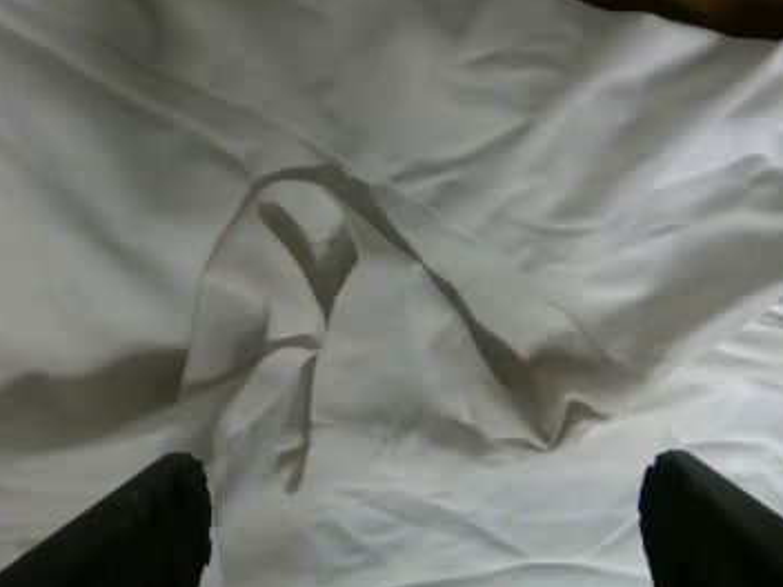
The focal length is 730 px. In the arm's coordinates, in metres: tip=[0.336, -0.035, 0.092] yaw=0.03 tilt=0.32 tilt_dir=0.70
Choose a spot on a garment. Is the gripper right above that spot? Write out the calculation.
Garment: at (236, 190)
Where the gripper would land: (335, 288)
Gap right in the picture ≈ -0.021 m
Gap up in the picture ≈ 0.025 m
Picture right, in the arm's axes = (cos(yaw), sin(yaw)) = (cos(0.03), sin(0.03)) = (1.000, 0.030)
Picture up, in the arm's axes = (-sin(yaw), cos(yaw)) = (-0.030, 1.000)
Move = gap right × picture right + gap up × picture up = -0.021 × (1.000, 0.030) + 0.025 × (-0.030, 1.000) = (-0.022, 0.024) m
Goal = tip + move = (0.336, -0.035) + (-0.022, 0.024) = (0.314, -0.011) m
Length of the move = √((-0.022)² + 0.024²) = 0.033 m
Lined up (within 0.02 m)? 0.033 ≥ 0.02, so no
